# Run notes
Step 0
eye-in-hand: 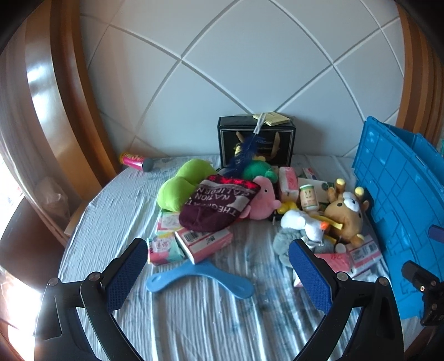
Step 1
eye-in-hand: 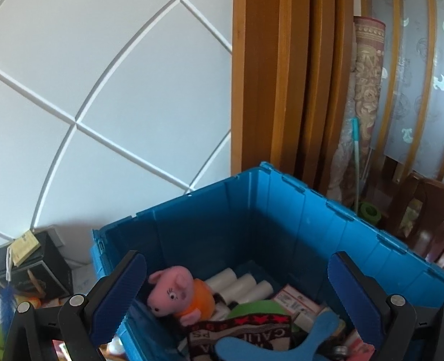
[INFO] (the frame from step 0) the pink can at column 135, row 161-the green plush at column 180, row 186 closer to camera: green plush
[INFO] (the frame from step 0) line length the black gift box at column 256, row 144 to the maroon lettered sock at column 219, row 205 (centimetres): 25.0
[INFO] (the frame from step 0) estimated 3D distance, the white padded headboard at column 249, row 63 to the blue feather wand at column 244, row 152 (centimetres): 35.0
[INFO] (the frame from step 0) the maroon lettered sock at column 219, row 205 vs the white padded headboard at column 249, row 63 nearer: maroon lettered sock
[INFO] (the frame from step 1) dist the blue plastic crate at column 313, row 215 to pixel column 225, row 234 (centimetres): 21.7
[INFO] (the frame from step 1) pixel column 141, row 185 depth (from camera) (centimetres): 64.6
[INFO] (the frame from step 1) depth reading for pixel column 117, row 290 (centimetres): 7.9
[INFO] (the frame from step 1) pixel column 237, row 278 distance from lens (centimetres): 58.4
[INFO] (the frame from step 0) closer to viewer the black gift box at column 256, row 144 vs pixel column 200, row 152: black gift box at column 256, row 144
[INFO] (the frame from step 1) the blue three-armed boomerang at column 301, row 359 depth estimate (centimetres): 28.1
